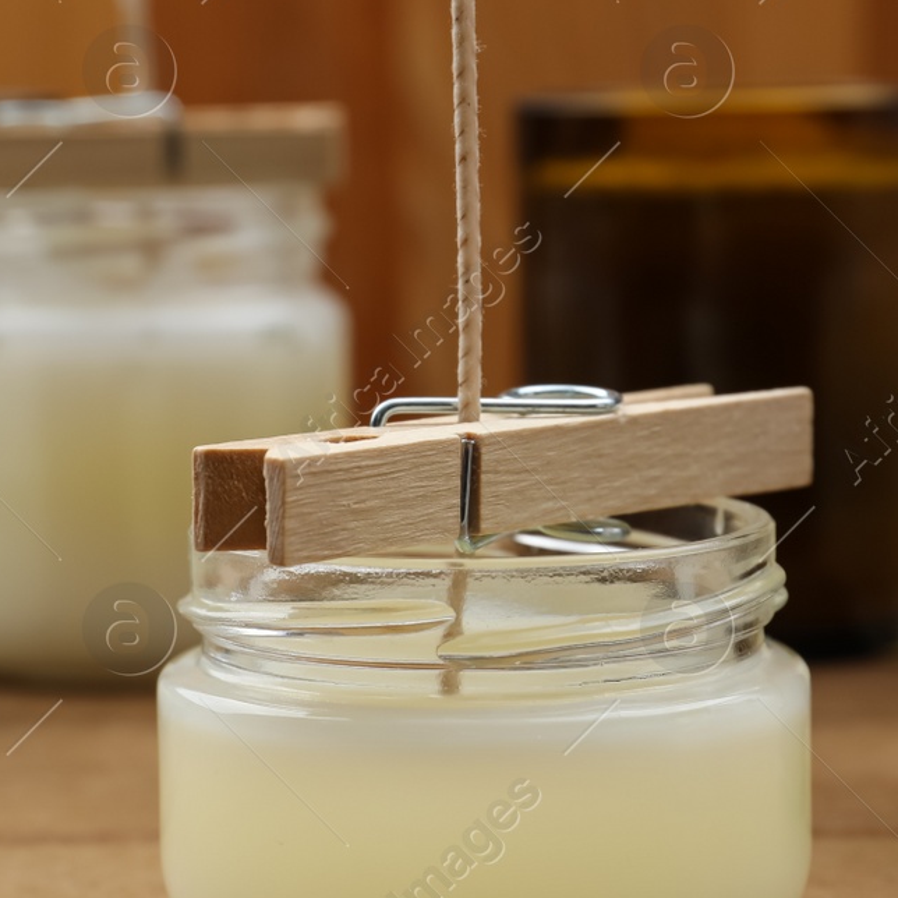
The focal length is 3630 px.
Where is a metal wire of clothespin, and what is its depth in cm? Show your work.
Pixel: (505, 409)
Edge pixels: (371, 425), (621, 392)
Size in pixels = √((621 - 371)² + (425 - 392)²) = 252 px
Actual size ≈ 2.7 cm
Depth = focal length · actual size / size in pixels = 3630 · 2.7 / 252 = 38.9 cm
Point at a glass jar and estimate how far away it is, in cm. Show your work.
Pixel: (490, 770)
Edge pixels: (163, 815), (806, 729)
Size in pixels = √((806 - 163)² + (815 - 729)²) = 649 px
Actual size ≈ 6.8 cm
Depth = focal length · actual size / size in pixels = 3630 · 6.8 / 649 = 38.0 cm
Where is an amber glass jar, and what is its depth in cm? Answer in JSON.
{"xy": [760, 303], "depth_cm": 53.4}
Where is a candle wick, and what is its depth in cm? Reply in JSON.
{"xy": [467, 85], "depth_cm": 38.6}
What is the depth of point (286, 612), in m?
0.386
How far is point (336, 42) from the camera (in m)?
0.735
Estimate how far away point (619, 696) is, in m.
0.379
